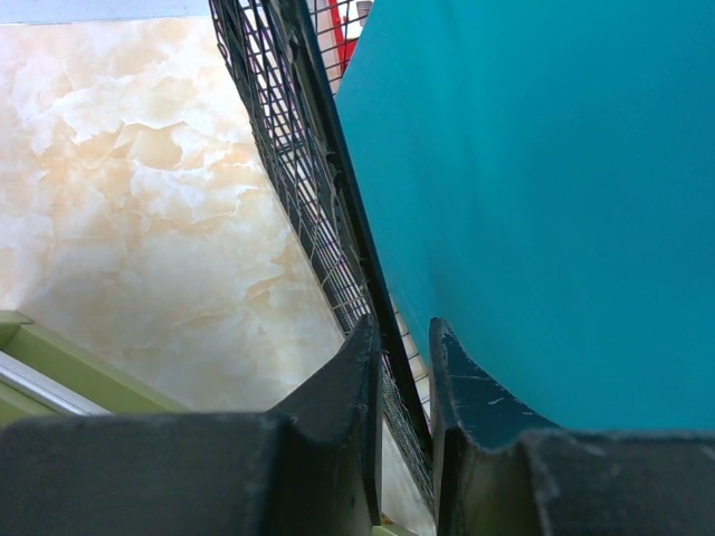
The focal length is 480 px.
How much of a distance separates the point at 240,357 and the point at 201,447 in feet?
0.833

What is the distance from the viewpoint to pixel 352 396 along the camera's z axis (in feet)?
0.289

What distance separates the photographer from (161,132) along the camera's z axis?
0.294 metres

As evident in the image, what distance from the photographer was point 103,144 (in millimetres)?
291

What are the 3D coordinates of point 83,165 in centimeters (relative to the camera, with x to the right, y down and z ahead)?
(-15.4, -5.8, 28.9)

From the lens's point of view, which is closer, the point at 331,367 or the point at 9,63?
the point at 331,367

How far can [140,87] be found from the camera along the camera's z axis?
29.6 centimetres

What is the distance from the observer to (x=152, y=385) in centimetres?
27.7

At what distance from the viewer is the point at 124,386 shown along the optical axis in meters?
0.270

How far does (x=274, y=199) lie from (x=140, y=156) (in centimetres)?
7.9

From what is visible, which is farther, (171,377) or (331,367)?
(171,377)

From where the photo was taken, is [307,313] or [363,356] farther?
[307,313]

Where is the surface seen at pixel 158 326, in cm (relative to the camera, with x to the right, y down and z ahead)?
(-11.0, 3.3, 28.1)

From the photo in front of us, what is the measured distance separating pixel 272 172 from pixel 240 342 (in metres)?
0.099

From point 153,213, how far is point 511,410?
0.258m

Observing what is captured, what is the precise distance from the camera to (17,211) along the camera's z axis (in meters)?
0.283

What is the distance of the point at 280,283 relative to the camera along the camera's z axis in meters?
0.288
